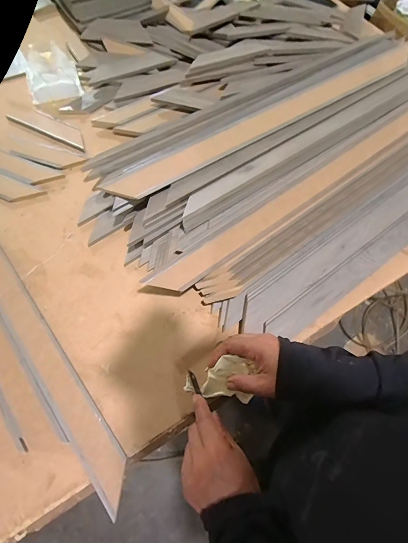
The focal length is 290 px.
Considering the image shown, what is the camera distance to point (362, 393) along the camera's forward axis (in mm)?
303

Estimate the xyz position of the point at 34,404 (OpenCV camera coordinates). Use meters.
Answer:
(-0.219, 0.171, 0.376)

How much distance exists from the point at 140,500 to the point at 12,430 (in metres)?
0.85

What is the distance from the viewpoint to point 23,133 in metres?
0.57

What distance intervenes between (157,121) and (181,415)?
0.53 m

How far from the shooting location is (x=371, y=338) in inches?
49.16

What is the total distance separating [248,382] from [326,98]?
504 millimetres

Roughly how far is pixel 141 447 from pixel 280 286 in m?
0.28

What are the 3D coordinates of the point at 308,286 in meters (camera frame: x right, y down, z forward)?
(0.155, 0.022, 0.431)

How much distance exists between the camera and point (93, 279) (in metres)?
0.46

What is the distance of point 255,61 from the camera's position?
61.7 cm

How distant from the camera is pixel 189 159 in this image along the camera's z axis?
1.496 feet

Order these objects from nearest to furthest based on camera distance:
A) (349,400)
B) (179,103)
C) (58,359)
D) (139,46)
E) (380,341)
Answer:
(349,400)
(58,359)
(179,103)
(139,46)
(380,341)

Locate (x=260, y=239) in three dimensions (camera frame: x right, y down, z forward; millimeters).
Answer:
(84, -48, 438)

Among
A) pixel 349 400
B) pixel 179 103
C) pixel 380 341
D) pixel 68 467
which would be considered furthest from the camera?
pixel 380 341

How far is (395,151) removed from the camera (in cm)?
50.1

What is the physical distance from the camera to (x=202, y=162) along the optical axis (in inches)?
18.29

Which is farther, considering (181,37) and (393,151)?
(181,37)

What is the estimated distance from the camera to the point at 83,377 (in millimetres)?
395

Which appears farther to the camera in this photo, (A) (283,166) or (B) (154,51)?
(B) (154,51)

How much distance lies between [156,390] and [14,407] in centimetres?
18.1

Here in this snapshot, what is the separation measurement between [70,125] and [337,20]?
69.0 cm

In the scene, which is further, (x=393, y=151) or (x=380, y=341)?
(x=380, y=341)
